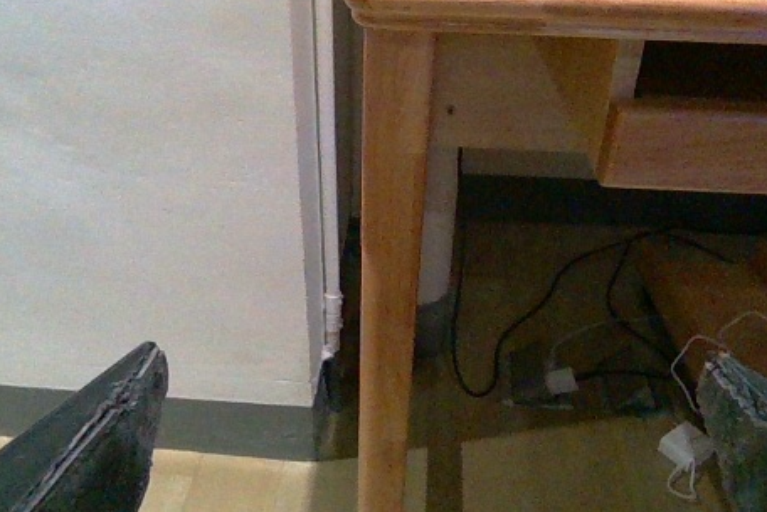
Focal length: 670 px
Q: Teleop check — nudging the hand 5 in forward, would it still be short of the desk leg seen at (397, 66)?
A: yes
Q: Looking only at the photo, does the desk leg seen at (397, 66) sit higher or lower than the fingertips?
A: higher
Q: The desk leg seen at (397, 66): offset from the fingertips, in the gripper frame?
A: right by 0.2 in, down by 1.4 in, forward by 11.1 in
